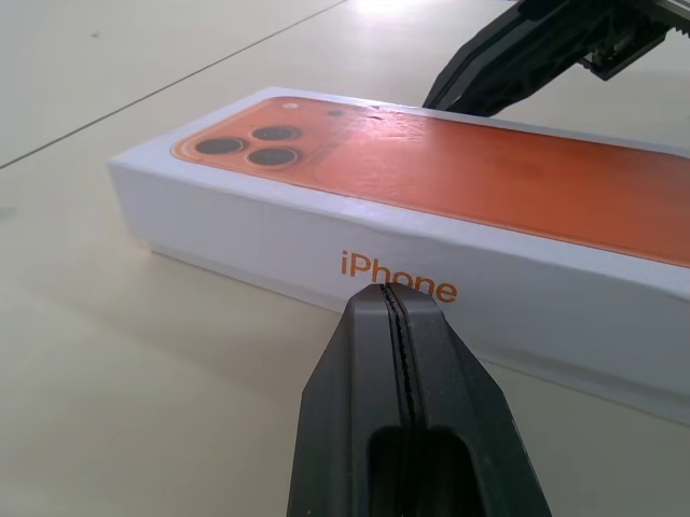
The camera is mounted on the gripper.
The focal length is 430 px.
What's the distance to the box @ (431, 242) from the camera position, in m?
I'd say 0.093m.

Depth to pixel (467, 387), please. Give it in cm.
It's roughly 6.4cm from the lens.

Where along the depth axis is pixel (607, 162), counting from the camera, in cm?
Maybe 13.4cm.

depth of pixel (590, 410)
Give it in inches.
Estimated at 4.0in.

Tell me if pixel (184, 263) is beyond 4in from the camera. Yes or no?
Yes

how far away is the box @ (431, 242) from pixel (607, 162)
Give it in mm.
The distance is about 82mm.

